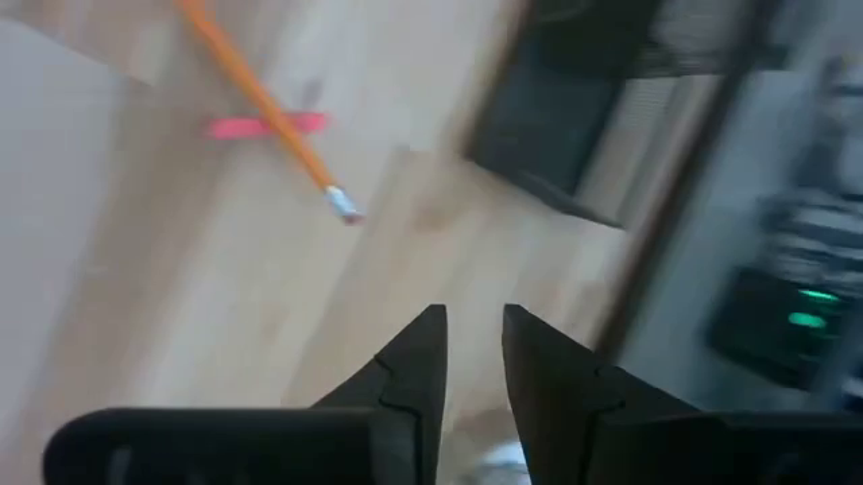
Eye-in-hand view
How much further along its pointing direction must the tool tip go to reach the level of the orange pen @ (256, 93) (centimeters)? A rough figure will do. 10 cm.
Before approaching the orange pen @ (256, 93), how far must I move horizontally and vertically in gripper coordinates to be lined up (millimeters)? Left 86 mm / up 51 mm.
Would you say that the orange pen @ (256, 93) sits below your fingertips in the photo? No.
